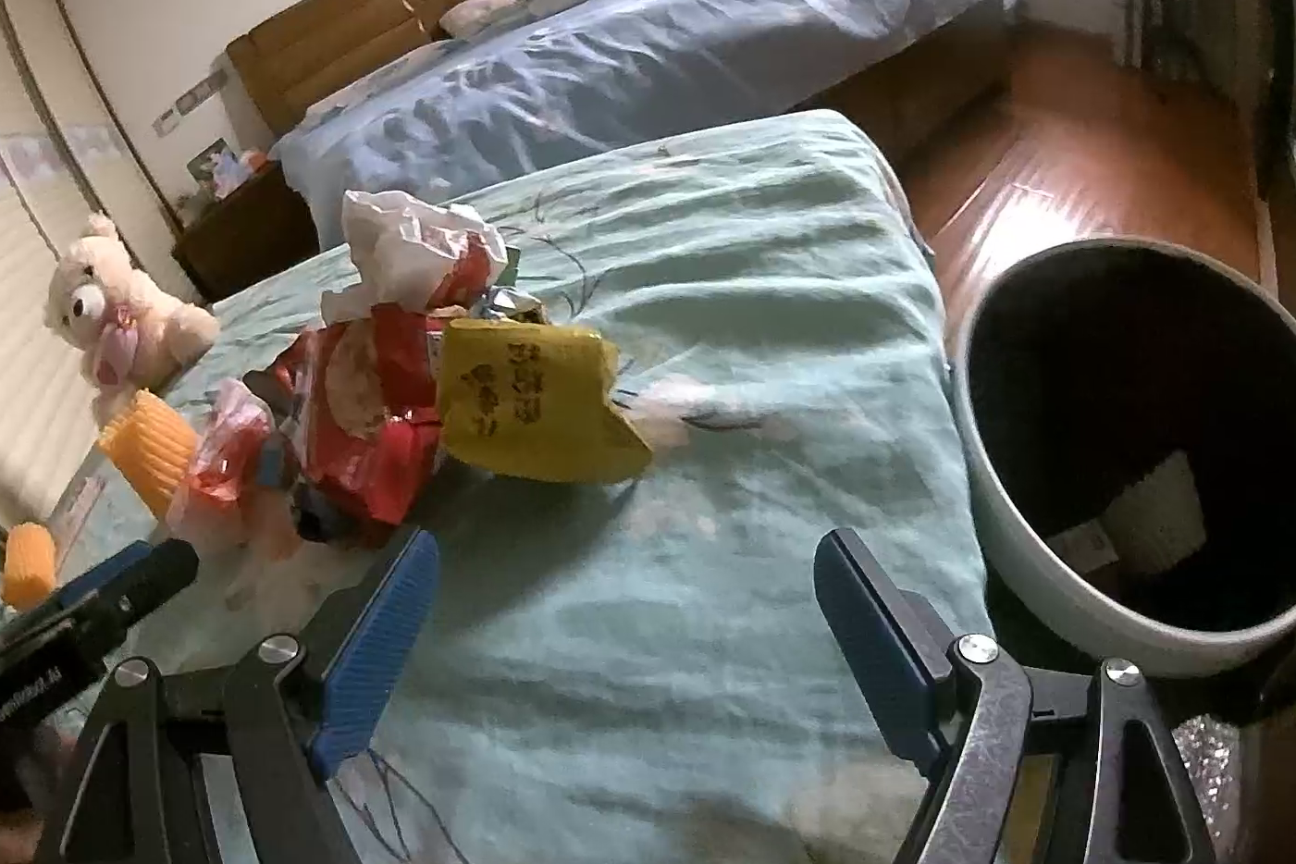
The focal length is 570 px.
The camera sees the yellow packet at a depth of 16.6 centimetres.
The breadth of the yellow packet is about 5.5 centimetres.
